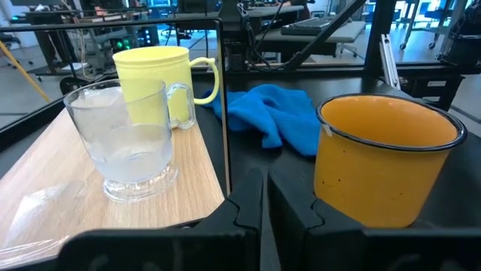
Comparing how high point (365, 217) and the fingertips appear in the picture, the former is lower.
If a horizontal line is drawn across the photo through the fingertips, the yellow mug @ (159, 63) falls above it.
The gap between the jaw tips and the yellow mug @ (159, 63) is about 8.8 inches.
